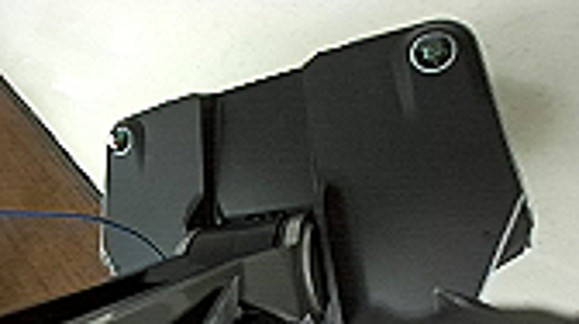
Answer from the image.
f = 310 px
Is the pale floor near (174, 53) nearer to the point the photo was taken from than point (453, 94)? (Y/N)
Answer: N.
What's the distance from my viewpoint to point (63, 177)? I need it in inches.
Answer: 40.1 inches.
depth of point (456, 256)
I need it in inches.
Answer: 14.2 inches.
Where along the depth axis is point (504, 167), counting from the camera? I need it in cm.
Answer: 36.1 centimeters.
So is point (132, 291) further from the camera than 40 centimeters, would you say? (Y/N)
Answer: N.
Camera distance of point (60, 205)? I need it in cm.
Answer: 99.5 centimeters.
